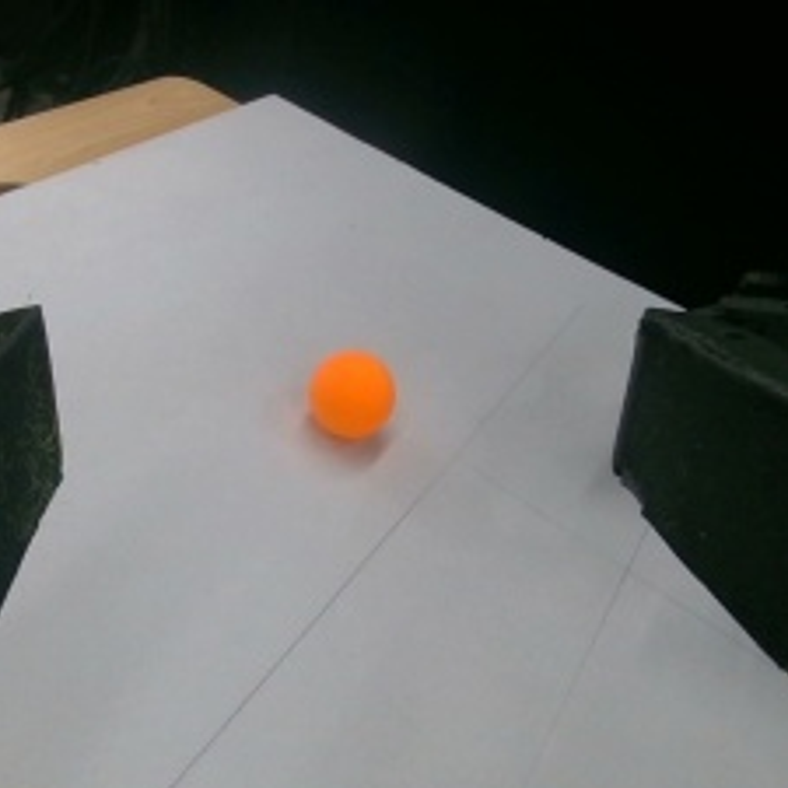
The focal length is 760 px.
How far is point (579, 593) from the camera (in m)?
0.33
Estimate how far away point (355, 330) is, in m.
0.43
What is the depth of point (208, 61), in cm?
154.5
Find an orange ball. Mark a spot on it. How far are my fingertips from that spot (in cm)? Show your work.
Where the fingertips would meet: at (323, 387), depth ≈ 10.8 cm
Orange ball: at (348, 390), depth ≈ 33.9 cm
Forward = object depth - fingertip depth = 33.9 - 10.8 = 23.1 cm
Right of the fingertips ≈ 2.1 cm
Down from the fingertips ≈ -0.9 cm
Total distance = √(forward² + right² + down²) = √(23.1² + 2.1² + (-0.9)²) = 23.2 cm
